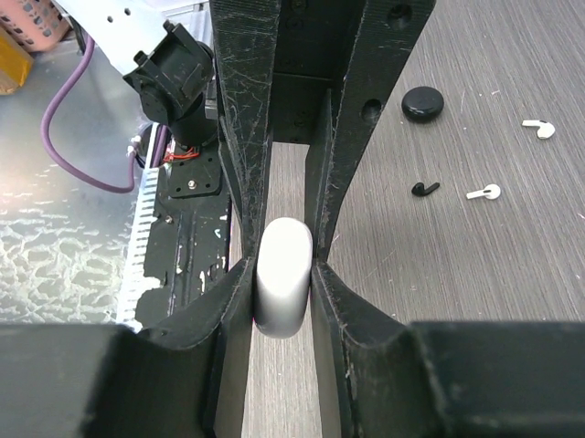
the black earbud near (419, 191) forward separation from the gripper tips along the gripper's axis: 19.4 cm
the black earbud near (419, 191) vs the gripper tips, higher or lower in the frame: Higher
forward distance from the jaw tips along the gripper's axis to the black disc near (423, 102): 30.2 cm
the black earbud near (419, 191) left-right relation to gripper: Right
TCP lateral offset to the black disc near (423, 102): 16.4 cm to the right
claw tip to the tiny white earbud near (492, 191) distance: 31.7 cm
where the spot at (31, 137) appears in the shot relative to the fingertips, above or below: Above
